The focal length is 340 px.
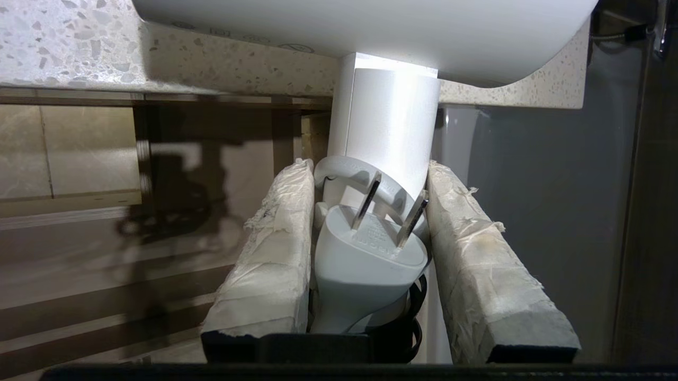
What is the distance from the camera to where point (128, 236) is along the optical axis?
0.641 metres

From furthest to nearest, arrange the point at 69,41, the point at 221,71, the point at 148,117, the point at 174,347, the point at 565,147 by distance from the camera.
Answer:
1. the point at 565,147
2. the point at 148,117
3. the point at 174,347
4. the point at 221,71
5. the point at 69,41

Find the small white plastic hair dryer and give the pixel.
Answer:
(383, 124)

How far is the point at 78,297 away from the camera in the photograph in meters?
0.602

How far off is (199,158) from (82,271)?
28.8 cm

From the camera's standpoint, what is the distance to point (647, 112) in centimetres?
90.2

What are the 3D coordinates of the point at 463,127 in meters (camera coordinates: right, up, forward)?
(0.211, 0.111, 0.585)

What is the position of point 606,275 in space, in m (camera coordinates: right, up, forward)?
(0.797, -0.250, 1.011)

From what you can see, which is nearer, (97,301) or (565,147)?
(97,301)

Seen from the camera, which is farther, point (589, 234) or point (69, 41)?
point (589, 234)

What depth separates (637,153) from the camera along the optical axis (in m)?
0.937

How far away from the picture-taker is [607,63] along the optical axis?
0.814 metres

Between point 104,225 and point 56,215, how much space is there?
0.134m

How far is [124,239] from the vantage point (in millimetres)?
637

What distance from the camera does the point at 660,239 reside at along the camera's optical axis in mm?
944

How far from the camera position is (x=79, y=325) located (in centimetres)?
52.5

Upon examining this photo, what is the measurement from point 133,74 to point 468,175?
0.567 meters

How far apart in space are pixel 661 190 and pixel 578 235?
0.878ft
